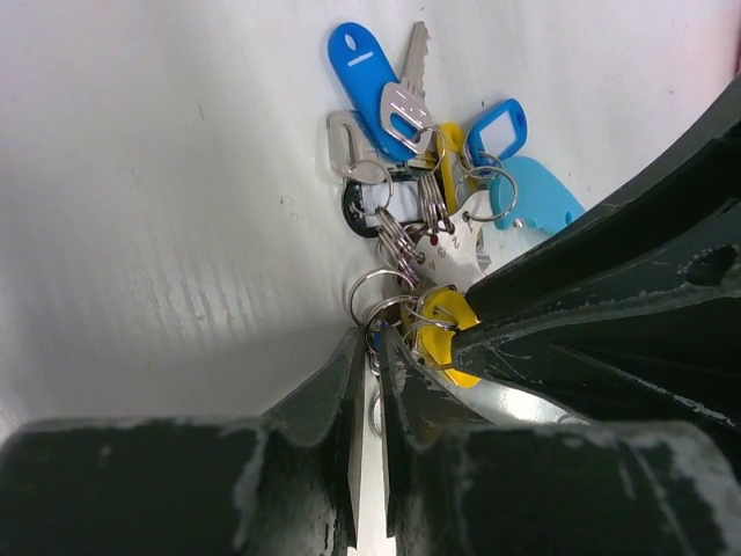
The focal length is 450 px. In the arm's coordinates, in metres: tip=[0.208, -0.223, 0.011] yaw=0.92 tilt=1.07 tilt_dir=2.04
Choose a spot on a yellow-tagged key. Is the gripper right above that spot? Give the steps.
Yellow-tagged key: at (435, 338)
Going straight down, the gripper lands at: (370, 335)
Error right in the picture ≈ 0.015 m
Error up in the picture ≈ -0.001 m
Picture right, in the arm's axes = (cos(yaw), sin(yaw)) = (cos(0.92), sin(0.92)) = (0.606, 0.796)
Picture up, in the arm's axes = (-sin(yaw), cos(yaw)) = (-0.796, 0.606)
Move = error right × picture right + error up × picture up = 0.015 × (0.606, 0.796) + (-0.001) × (-0.796, 0.606) = (0.010, 0.011) m
Goal = tip + move = (0.208, -0.223) + (0.010, 0.011) = (0.218, -0.212) m
Distance to move = √(0.010² + 0.011²) = 0.015 m
Lined up (within 0.02 m)? 0.015 < 0.02, so yes
